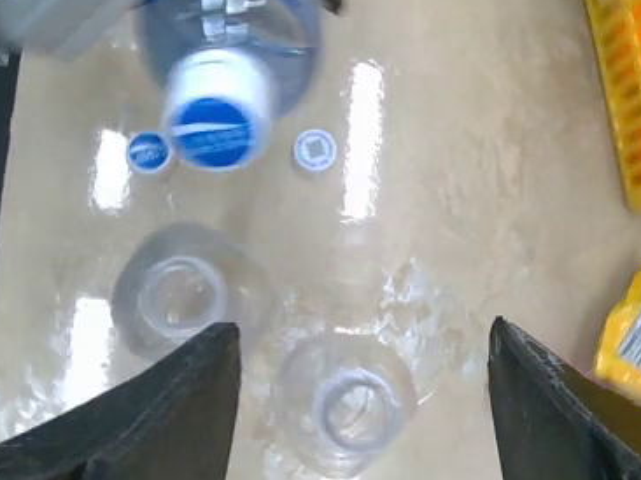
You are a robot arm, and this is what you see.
- If the length of the bottle near <226, 16> is found by multiplying the length of the cap near <219, 90> by some factor, would a factor bigger than 1 be wrong?
- No
- Someone directly in front of the camera, looking back at it, wants to face the cap near <219, 90>. Should they turn left or right?
- Right
- If the camera can't move and both are equally far away, which of the cap near <219, 90> or the bottle near <226, 16> would need a more telephoto setting to fill the picture?
- The cap
- If you kept only the pixel columns with index above width / 2, would the cap near <219, 90> still be visible?
- No
- If this image loads line by line from the bottom up, which of the cap near <219, 90> or the bottle near <226, 16> appears on screen first?
- The cap
- Reading the image from its top edge downward, does the cap near <219, 90> come after the bottle near <226, 16>?
- Yes
